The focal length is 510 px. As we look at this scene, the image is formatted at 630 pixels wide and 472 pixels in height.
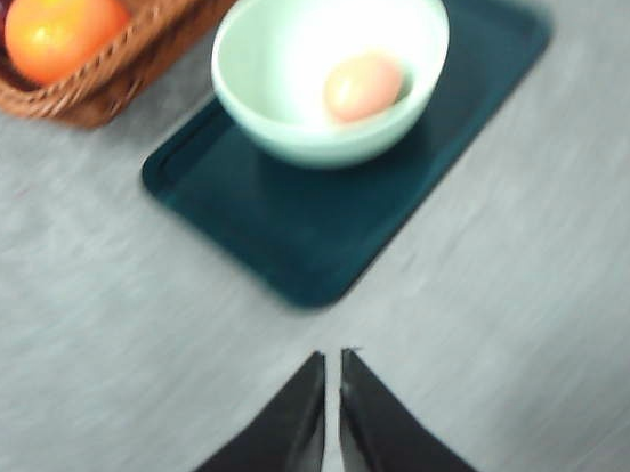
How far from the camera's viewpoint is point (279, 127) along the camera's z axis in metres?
0.271

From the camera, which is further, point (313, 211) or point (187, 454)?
point (313, 211)

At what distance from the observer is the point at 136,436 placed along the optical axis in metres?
0.271

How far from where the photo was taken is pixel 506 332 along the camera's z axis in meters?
0.270

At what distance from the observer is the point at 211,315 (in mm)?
296

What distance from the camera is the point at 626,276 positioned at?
274 millimetres

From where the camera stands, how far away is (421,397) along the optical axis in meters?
0.260

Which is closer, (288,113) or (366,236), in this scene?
(366,236)

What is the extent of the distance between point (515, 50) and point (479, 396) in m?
0.234

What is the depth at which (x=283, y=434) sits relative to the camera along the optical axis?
0.084 meters

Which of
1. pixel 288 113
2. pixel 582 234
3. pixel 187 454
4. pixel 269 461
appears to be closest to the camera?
pixel 269 461

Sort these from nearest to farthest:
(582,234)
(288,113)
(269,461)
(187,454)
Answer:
(269,461) < (187,454) < (582,234) < (288,113)

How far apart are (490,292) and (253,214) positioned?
14.6cm

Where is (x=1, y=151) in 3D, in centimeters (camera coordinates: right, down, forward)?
(-22.2, -6.0, 37.7)

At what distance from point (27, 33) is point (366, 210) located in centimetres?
23.3

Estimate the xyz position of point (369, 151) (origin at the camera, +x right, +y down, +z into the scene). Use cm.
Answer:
(3.1, -4.9, 29.5)

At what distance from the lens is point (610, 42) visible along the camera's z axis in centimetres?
34.8

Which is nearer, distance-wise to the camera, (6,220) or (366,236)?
(366,236)

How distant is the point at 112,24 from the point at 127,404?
23.7 cm

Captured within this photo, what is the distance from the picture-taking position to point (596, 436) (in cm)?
24.2

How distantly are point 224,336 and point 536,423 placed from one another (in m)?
0.168

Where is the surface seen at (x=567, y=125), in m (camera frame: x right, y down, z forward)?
(0.159, -0.069, 0.323)

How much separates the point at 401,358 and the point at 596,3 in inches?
11.55
